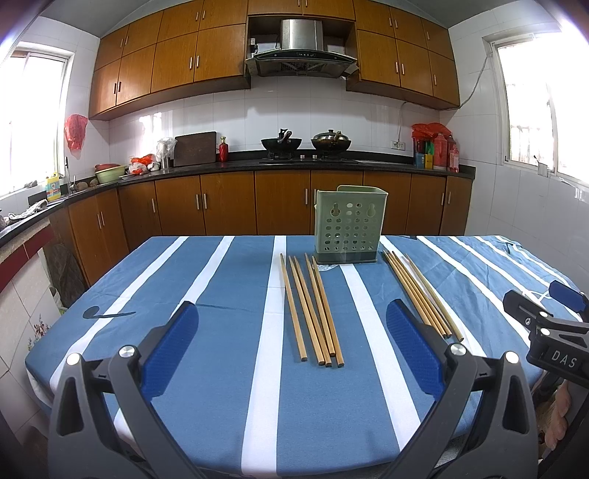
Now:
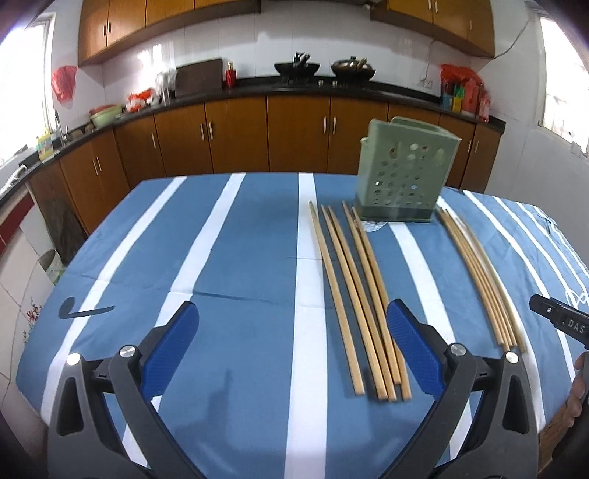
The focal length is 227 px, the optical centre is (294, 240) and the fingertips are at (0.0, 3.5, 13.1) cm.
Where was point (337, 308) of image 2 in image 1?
[292, 313]
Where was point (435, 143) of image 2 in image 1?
[367, 200]
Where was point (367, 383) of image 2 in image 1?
[310, 354]
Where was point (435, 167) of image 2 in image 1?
[369, 218]
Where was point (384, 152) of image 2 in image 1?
[327, 212]
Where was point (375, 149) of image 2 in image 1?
[321, 211]
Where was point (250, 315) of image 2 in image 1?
[233, 317]
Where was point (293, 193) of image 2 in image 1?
[270, 250]
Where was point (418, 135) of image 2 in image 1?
[353, 196]
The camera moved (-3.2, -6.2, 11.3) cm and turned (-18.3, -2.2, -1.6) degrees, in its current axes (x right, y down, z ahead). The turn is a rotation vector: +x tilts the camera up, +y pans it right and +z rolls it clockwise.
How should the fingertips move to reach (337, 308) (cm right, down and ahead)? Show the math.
Match in image 1: (292, 313)
Lens distortion: small
With the camera's turn undone = (292, 313) rotated by (18.3, 2.2, 1.6) degrees = (300, 238)
Shift in y = 238 − 308 = -70 px
Pixels from centre = 238 − 240 = -2 px
Depth = (focal length × move down − pixels from centre × move ahead) ÷ shift = (227 × (-6.2) − (-2) × 11.3) ÷ (-70) = (-1407.4 − (-22.6)) ÷ (-70) = -1384.8 ÷ (-70) = 19.8 cm
Right of the camera ≈ 4.0 cm
Down from the camera ≈ 6.2 cm
From the fingertips = (right, down, depth) − fingertips = (4.0, 6.2, 19.8) − (0.0, 3.5, 13.1) = (4.0, 2.7, 6.7) cm
Is that point where the fingertips would close? no
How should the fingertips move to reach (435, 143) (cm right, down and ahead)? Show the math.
Match in image 1: (367, 200)
Lens distortion: too large to triangulate
Estimated depth ≈ 22.9 cm
Right of the camera ≈ 18.0 cm
Down from the camera ≈ -12.4 cm
From the fingertips = (right, down, depth) − fingertips = (18.0, -12.4, 22.9) − (0.0, 3.5, 13.1) = (18.0, -15.9, 9.8) cm
Is that point where the fingertips would close? no
